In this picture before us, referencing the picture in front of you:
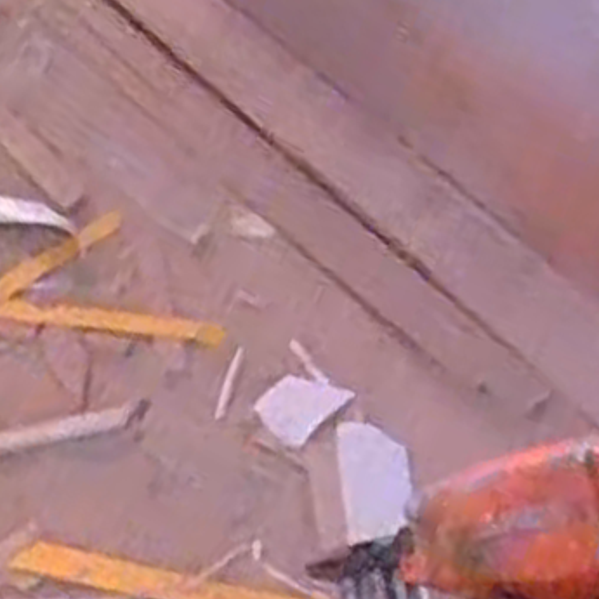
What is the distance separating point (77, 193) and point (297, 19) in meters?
0.411

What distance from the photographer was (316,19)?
192.1cm

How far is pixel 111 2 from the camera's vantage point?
2075 millimetres

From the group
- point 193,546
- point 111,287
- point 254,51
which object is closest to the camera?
point 193,546

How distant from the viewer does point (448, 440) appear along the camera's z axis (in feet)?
5.467

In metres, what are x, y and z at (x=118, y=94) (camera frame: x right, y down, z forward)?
(-0.262, -0.297, 1.942)

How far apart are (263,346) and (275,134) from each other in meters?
0.368

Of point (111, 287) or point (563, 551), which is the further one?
point (111, 287)

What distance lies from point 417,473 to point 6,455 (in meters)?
0.485

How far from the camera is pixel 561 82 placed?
5.731 ft

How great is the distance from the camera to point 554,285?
1.792m

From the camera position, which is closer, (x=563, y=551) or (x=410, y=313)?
(x=563, y=551)

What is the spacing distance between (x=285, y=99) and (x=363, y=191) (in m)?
0.191

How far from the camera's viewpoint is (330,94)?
1.909 m

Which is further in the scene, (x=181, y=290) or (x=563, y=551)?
(x=181, y=290)

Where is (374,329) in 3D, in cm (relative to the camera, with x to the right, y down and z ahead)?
(9.4, 3.6, 172.4)

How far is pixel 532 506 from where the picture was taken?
1.876 feet

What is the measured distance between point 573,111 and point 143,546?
2.526 ft

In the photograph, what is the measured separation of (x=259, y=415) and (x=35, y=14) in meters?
0.824

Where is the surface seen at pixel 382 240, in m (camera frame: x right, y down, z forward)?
(0.113, -0.081, 1.848)

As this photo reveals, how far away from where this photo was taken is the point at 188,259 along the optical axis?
1730 mm

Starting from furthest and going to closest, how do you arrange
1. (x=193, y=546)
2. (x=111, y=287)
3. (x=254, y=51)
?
1. (x=254, y=51)
2. (x=111, y=287)
3. (x=193, y=546)

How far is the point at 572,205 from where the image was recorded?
1797 mm
